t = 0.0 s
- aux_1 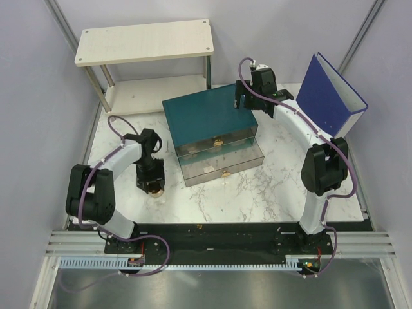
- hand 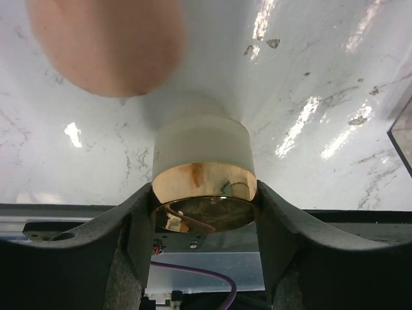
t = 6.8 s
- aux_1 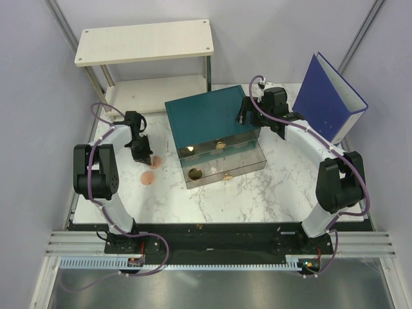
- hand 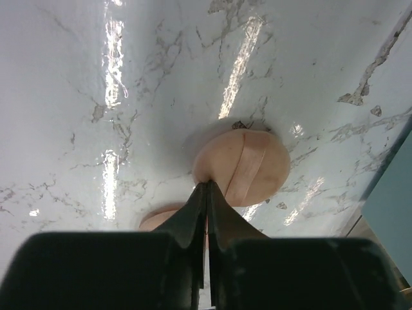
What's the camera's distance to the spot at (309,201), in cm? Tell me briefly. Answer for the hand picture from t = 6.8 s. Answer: The camera is 19.3 cm from the spot at (309,201).
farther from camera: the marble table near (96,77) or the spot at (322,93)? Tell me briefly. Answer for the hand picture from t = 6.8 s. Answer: The farther one is the spot at (322,93).
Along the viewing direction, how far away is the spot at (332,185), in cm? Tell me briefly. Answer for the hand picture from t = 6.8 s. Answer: The spot at (332,185) sits about 18.4 cm away.
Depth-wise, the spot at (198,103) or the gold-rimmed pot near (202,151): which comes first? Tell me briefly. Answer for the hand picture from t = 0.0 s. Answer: the gold-rimmed pot near (202,151)
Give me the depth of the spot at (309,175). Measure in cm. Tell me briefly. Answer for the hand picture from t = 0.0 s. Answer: Looks like 21.6 cm.
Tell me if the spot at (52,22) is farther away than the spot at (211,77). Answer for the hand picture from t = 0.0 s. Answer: No
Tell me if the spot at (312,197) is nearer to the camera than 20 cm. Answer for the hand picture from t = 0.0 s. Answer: No
